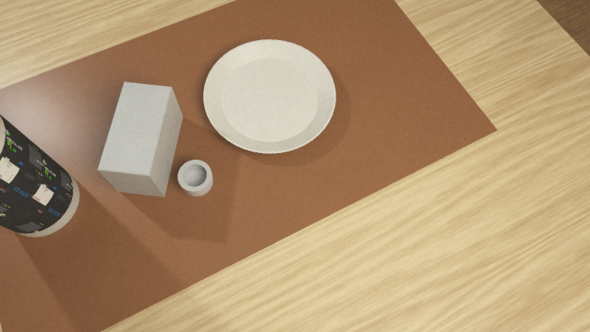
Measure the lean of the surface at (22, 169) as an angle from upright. 0°
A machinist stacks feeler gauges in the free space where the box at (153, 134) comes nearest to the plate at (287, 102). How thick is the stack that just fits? 1.0 in
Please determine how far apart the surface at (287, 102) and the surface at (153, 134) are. 5.8 in
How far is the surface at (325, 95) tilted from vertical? 57°
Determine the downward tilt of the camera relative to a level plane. 67°
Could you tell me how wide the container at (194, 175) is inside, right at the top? 0.9 in
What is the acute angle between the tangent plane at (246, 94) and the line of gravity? 90°
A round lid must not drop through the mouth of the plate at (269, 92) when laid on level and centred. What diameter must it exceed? 5.3 in
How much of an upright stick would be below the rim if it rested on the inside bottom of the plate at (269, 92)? 0.4 in
